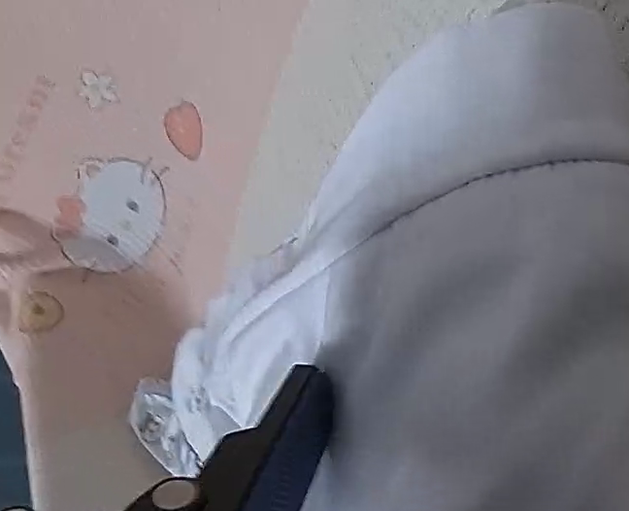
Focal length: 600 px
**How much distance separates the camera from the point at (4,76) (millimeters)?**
594

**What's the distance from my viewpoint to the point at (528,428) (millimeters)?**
87

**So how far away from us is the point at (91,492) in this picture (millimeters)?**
570

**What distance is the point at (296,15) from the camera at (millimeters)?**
321

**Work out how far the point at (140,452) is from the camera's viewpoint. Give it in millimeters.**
610

